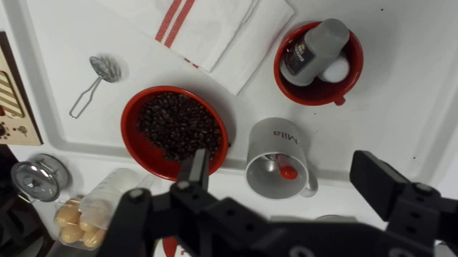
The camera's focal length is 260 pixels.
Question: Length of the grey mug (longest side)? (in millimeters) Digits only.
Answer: 119

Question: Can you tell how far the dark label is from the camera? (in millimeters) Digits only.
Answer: 266

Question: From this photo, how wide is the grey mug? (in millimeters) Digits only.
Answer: 78

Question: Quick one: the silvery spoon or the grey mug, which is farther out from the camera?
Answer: silvery spoon

